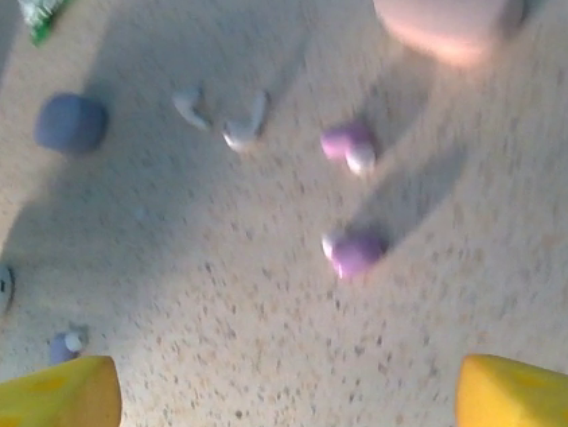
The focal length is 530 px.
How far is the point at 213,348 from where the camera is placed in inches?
10.49

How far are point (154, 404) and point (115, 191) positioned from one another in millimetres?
138

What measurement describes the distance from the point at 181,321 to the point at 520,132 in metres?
0.19

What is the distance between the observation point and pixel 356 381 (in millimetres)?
216

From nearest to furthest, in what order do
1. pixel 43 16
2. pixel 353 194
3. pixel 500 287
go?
pixel 500 287 → pixel 353 194 → pixel 43 16

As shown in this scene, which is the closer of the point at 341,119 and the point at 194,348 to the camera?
the point at 341,119

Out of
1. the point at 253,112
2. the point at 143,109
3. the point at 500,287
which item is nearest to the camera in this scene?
the point at 500,287

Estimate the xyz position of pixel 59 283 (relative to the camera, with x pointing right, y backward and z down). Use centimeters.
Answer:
(-15.5, -36.5, 4.8)

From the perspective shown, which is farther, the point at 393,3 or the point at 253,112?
the point at 253,112

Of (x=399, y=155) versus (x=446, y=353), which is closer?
(x=446, y=353)

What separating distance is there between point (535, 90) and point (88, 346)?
0.935 ft

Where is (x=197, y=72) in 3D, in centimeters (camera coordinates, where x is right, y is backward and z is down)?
(-5.3, -31.7, -8.6)

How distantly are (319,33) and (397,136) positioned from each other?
0.08 m

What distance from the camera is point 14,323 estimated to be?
0.39 m

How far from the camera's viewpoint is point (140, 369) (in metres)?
0.30

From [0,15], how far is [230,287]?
17.99 inches

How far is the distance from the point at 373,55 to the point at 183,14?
0.16 metres

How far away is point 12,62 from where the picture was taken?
492 millimetres

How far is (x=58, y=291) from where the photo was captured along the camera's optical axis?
36.3 cm

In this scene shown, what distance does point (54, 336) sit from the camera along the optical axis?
356 millimetres

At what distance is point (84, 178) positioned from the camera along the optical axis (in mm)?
372

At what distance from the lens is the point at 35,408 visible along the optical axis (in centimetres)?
7.2

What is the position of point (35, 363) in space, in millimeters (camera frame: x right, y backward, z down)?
(-171, -364, 103)
